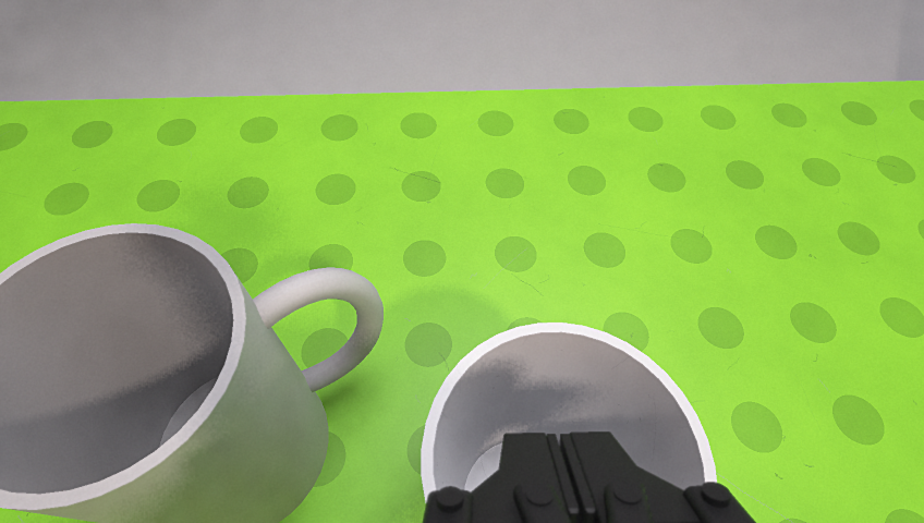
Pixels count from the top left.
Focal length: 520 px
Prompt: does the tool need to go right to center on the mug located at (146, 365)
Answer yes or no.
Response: no

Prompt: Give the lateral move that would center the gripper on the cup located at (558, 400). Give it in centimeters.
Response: 1.6 cm right

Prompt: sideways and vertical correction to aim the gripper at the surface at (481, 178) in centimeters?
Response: 0.5 cm left, 2.8 cm up

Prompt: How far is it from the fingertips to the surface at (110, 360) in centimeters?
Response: 15.4 cm

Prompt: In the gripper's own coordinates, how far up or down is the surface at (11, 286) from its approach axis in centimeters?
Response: 2.5 cm up

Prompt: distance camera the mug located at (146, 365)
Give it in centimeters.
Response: 19.3 cm

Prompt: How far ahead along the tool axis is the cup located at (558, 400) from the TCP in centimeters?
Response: 6.8 cm

